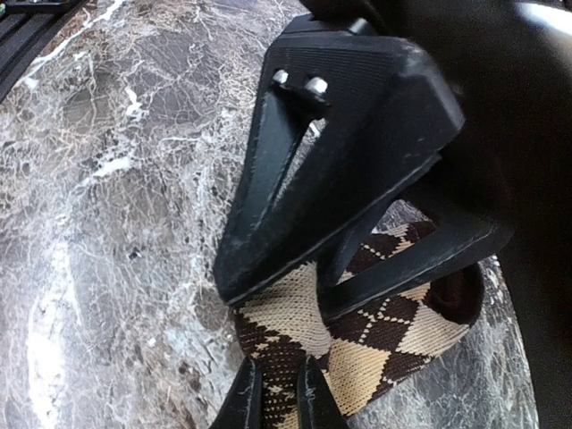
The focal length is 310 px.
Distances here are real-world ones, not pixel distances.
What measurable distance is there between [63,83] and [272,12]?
0.27 m

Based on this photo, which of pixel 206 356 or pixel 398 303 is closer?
pixel 206 356

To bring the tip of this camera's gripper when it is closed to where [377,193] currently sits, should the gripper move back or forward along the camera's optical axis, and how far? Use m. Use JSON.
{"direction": "back", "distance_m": 0.038}

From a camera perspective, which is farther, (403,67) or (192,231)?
(192,231)

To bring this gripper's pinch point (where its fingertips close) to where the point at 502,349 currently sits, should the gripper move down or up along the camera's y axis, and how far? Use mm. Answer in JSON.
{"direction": "down", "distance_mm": 38}

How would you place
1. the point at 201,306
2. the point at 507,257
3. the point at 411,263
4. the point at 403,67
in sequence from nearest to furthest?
the point at 403,67 → the point at 411,263 → the point at 201,306 → the point at 507,257

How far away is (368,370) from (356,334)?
0.054ft

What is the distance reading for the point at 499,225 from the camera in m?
0.07

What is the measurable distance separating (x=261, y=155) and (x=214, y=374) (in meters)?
0.07

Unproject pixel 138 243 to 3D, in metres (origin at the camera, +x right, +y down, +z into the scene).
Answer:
(-0.055, 0.011, 0.112)

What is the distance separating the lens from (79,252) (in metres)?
0.10

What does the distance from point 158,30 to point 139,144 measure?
5.35 inches

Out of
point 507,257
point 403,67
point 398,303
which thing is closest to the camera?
point 403,67

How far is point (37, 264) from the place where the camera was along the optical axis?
0.09 metres

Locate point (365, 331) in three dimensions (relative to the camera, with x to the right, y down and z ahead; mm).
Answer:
(38, 50, 122)

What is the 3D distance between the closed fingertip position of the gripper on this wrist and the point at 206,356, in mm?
26

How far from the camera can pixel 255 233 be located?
7.7 centimetres

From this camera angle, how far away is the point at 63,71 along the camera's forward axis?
0.476 ft

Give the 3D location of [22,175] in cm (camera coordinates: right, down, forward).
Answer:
(-11.5, -1.8, 10.4)

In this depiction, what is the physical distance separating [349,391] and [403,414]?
0.04 meters

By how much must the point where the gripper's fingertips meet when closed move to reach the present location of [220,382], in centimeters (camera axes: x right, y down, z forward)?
(-2.0, 0.6, 0.1)

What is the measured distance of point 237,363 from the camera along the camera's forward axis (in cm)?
10.1

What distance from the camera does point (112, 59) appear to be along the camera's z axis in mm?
166

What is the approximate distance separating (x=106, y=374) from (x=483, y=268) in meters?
0.23

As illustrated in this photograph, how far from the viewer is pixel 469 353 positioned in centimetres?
14.1

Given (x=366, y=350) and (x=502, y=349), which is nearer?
(x=366, y=350)

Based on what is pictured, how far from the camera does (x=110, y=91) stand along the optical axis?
0.492 ft
